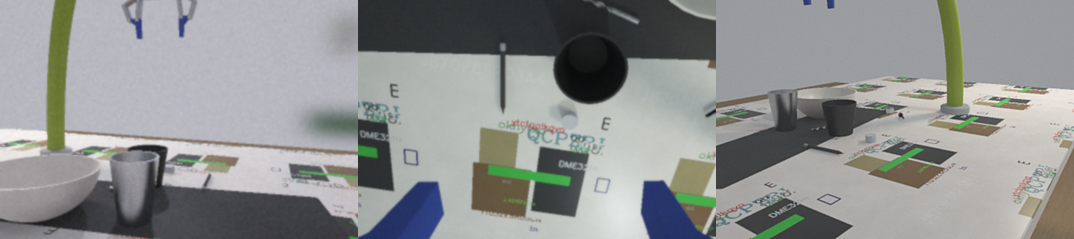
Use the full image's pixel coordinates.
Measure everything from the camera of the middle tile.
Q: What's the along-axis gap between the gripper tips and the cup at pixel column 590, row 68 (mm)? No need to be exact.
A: about 292 mm
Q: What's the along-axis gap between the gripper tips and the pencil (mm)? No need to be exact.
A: about 293 mm
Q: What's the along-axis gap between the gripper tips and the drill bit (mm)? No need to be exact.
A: about 286 mm
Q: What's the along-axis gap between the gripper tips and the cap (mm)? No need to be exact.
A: about 286 mm
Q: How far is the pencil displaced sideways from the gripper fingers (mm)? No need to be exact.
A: left: 83 mm
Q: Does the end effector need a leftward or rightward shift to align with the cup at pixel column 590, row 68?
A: right
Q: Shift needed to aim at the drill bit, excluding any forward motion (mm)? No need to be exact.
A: right: 64 mm, then up: 60 mm
